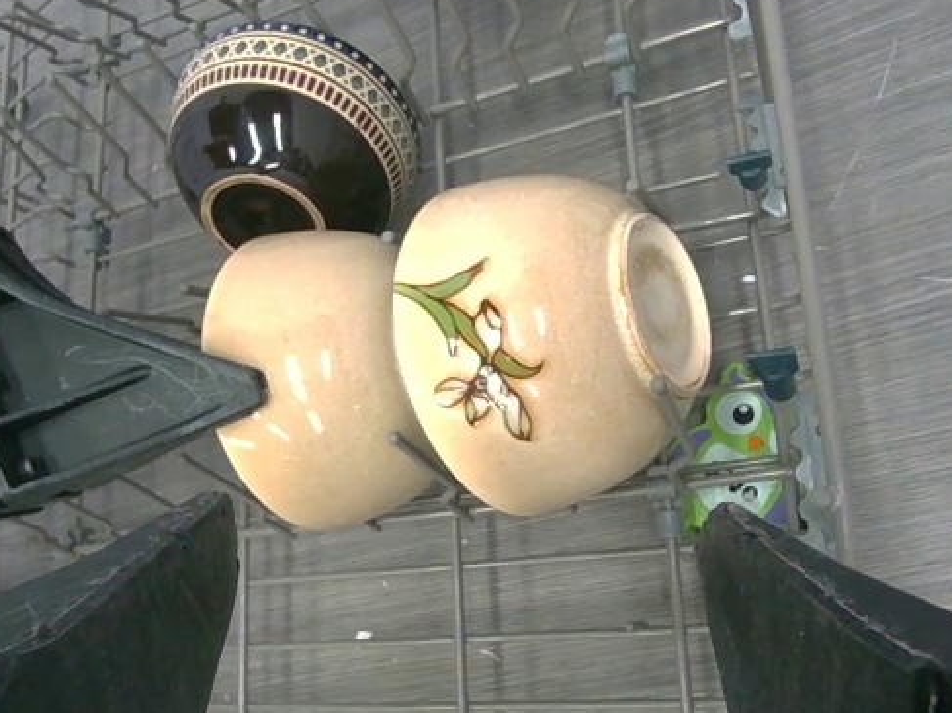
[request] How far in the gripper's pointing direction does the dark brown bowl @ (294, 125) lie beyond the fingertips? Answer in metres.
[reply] Still 0.220m.
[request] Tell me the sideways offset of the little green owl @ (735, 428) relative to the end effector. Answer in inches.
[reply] Roughly 4.0in to the right for the little green owl @ (735, 428).
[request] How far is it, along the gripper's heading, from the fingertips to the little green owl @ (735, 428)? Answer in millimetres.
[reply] Looks like 124mm.
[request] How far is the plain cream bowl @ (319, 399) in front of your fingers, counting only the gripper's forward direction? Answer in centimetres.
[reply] Still 10.0cm.
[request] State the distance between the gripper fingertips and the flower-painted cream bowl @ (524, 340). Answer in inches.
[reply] I estimate 4.0in.
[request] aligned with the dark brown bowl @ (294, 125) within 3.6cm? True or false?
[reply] False
